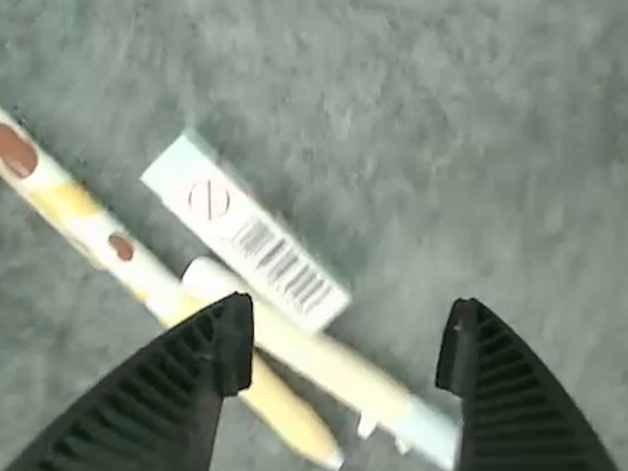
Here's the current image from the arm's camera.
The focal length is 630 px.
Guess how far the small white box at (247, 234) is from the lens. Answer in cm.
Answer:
~16.8cm
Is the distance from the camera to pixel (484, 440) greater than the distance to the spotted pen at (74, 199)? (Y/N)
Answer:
N
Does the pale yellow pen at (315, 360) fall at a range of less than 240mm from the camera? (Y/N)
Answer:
Y
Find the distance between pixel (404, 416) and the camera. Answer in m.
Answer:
~0.181m
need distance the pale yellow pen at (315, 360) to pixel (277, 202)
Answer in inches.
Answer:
~1.8in
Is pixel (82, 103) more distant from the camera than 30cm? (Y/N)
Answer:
N
